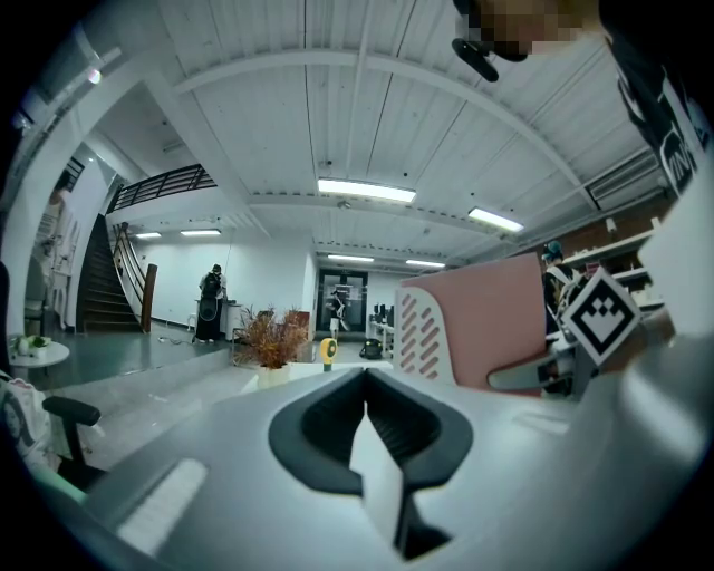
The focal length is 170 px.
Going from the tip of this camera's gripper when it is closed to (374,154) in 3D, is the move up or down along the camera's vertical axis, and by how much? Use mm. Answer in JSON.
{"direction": "up", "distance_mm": 1634}

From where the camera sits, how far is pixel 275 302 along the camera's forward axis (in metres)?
3.334

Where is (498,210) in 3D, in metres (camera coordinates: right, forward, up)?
(2.500, 2.402, 1.354)

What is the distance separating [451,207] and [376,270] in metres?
2.843

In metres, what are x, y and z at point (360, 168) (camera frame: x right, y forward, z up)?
(0.008, 1.979, 1.541)

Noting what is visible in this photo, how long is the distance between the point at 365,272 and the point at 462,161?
12.682ft

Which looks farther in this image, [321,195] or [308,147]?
[321,195]

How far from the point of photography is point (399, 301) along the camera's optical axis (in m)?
0.330

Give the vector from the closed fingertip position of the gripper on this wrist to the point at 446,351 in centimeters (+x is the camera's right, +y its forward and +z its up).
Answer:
(12.3, 11.9, -4.9)

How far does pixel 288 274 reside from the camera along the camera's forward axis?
346.7 cm

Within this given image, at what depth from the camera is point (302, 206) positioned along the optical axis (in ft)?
8.226

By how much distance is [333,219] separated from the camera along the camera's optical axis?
3247 mm

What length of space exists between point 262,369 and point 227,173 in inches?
107.03

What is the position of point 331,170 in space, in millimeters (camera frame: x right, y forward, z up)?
(-382, 1993, 1545)

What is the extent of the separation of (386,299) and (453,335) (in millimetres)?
4830

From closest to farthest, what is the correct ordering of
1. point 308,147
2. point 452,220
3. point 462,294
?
point 462,294, point 308,147, point 452,220

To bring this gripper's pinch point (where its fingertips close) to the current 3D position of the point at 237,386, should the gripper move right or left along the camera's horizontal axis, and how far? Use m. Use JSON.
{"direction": "left", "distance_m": 1.613}

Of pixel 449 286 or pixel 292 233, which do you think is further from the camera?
pixel 292 233

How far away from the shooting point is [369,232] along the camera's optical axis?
378.4 cm

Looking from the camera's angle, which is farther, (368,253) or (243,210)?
(368,253)

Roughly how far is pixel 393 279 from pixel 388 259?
0.724 m

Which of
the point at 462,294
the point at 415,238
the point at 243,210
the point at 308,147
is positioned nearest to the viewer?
the point at 462,294

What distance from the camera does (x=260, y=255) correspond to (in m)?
3.465

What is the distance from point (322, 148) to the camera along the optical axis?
1659mm

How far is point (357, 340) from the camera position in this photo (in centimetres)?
473.9

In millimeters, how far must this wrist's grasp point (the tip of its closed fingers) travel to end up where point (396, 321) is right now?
229

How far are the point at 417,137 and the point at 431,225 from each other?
207.6 centimetres
